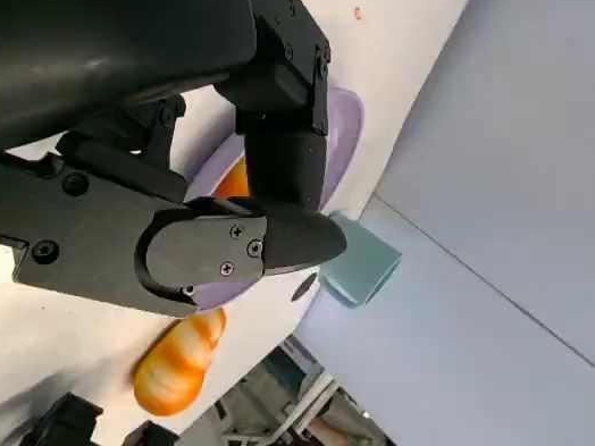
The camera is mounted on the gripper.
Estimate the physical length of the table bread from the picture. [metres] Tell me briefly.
It's about 0.101 meters long.
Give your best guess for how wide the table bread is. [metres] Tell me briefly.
Somewhere near 0.051 meters.
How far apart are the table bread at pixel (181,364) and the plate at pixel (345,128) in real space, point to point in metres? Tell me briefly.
About 0.230 meters, straight-line.
